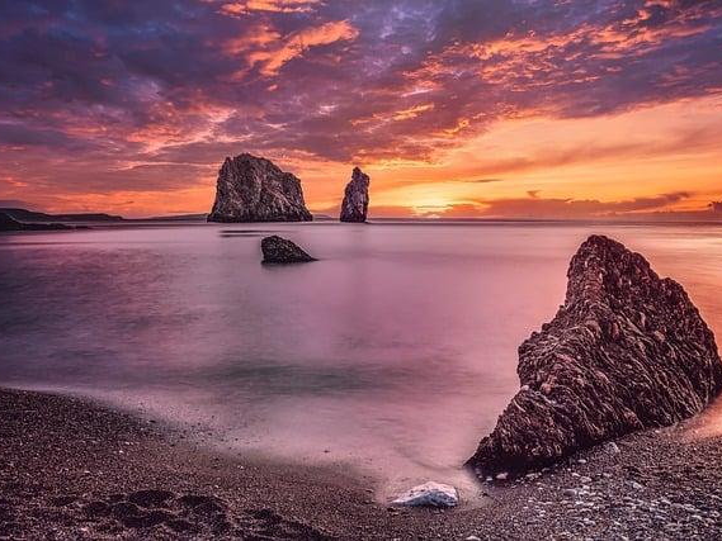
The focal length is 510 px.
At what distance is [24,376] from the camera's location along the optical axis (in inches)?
491

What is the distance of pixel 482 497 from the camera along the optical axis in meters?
6.07

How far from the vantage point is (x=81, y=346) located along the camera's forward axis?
15.6 metres

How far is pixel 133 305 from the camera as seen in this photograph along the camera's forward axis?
24049 millimetres

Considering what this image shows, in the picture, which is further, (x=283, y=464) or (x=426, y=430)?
(x=426, y=430)

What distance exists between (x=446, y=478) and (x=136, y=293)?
25256 mm

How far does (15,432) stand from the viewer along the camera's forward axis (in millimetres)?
7774

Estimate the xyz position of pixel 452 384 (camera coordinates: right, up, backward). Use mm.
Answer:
(2071, -2588, -11402)

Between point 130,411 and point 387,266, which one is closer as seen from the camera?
point 130,411

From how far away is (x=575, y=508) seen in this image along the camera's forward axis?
17.5 ft

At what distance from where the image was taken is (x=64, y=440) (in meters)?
7.58

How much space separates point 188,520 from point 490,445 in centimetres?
392

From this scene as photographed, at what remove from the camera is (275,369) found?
1297 centimetres

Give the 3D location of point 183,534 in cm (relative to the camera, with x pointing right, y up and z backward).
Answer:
(-173, -257, -496)

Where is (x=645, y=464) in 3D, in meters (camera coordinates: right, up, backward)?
(3.56, -2.44, -6.26)

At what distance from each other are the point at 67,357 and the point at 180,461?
29.7ft

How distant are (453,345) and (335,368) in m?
4.31

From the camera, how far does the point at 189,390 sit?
1105cm

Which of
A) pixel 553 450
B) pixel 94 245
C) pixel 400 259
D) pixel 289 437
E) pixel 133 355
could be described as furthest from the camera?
pixel 94 245

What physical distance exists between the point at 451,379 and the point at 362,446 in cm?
438

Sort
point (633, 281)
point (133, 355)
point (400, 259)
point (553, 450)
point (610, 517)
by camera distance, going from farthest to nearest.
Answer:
point (400, 259) → point (133, 355) → point (633, 281) → point (553, 450) → point (610, 517)

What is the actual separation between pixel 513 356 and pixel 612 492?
8.50 meters

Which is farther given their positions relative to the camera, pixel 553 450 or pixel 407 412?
pixel 407 412
